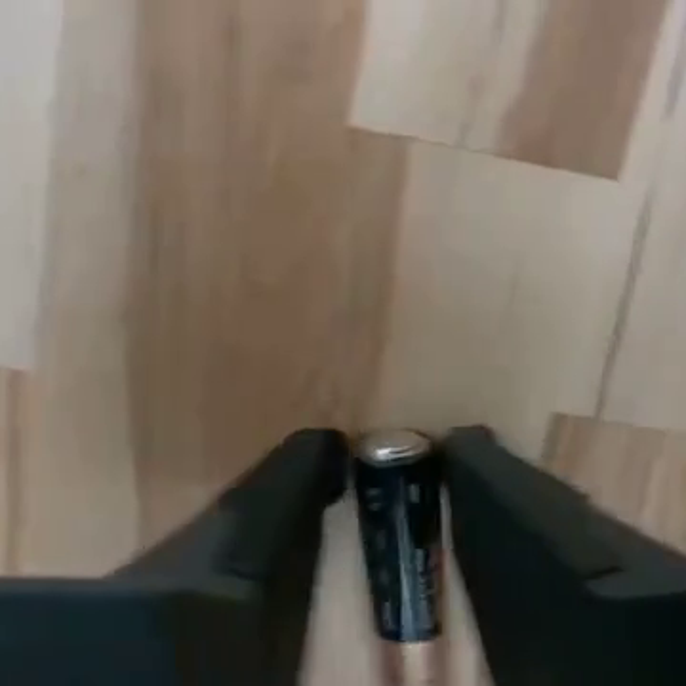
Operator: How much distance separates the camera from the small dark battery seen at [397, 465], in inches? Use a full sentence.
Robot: The distance from the camera to the small dark battery seen at [397, 465] is 3.7 in.
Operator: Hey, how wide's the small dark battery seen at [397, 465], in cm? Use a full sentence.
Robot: A grasp on the small dark battery seen at [397, 465] requires a jaw opening of about 1.3 cm.
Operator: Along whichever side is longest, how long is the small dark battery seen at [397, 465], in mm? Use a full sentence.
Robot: The real-world length of the small dark battery seen at [397, 465] comes to approximately 36 mm.
